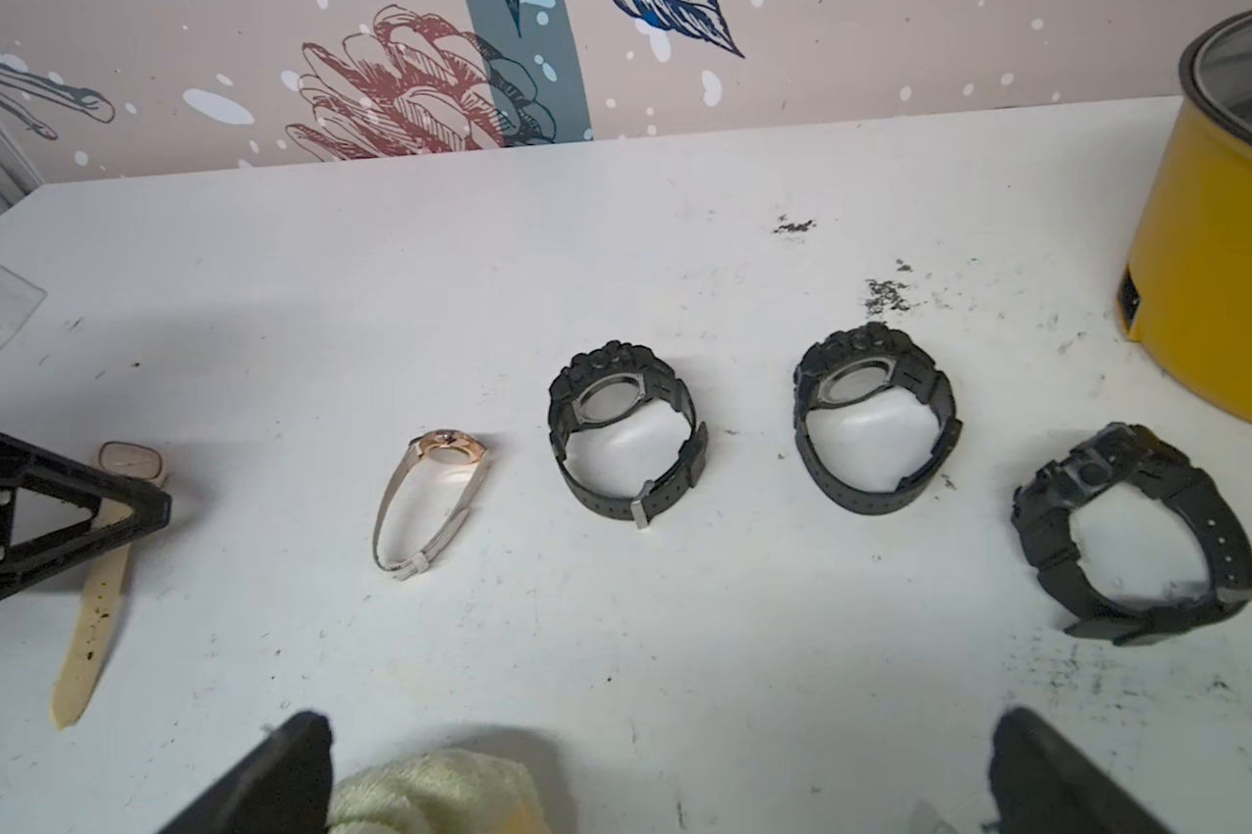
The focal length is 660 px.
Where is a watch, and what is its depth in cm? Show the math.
Pixel: (1121, 453)
Edges: (1046, 591), (1217, 493)
Span in the image = √((1217 − 1046)² + (591 − 493)²) = 197 px
Actual span ≈ 7.7 cm
Depth = focal length × actual span ÷ span in the image = 660 × 7.7 ÷ 197 = 25.8 cm
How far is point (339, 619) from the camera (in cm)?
30.2
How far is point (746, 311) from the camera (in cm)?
40.7
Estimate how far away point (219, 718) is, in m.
0.278
